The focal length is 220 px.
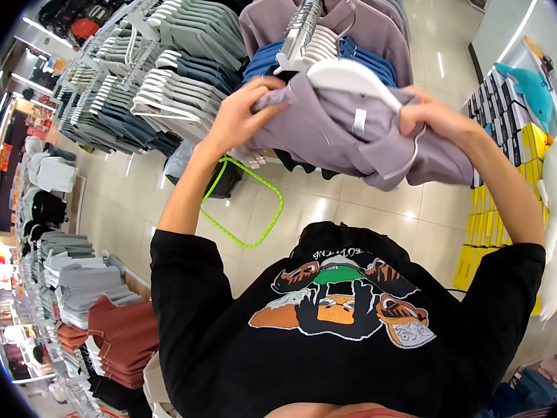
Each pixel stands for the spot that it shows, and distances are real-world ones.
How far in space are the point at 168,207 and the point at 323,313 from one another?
0.296 metres

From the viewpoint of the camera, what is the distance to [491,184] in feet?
0.598

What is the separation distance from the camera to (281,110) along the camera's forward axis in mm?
308

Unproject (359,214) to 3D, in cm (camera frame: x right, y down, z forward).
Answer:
(55.1, 3.7, 138.6)

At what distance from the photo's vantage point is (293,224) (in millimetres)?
1522

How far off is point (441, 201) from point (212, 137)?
1613 millimetres

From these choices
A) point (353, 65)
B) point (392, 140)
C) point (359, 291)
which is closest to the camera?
point (353, 65)

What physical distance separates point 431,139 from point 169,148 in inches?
51.84

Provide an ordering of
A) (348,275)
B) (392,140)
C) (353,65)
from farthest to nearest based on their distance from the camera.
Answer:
(348,275)
(392,140)
(353,65)

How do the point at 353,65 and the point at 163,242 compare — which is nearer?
the point at 353,65

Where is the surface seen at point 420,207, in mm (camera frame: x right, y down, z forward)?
(1008, -9, 1287)

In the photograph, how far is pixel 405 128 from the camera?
0.199 m

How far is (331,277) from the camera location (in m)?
0.332

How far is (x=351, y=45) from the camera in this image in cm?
40.4

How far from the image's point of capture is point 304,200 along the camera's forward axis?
5.003 feet

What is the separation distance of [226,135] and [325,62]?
0.607 feet

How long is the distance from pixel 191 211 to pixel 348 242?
0.339 meters

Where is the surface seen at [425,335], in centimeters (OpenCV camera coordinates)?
(16.7, 14.8, 17.2)

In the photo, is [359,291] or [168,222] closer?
[359,291]

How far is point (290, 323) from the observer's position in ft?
0.784

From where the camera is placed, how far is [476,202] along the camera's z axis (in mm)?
1080

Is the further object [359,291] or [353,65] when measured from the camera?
[359,291]

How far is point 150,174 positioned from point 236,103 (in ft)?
7.068
